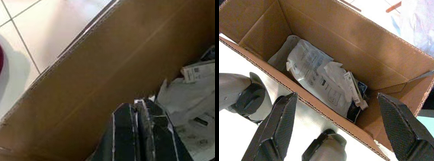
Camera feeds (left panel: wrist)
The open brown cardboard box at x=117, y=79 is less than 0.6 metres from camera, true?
Yes.
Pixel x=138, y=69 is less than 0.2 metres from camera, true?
No.
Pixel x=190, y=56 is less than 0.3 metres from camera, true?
No.
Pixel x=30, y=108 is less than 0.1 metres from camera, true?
No.
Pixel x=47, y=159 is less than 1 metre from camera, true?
Yes.
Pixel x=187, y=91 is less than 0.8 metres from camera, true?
Yes.
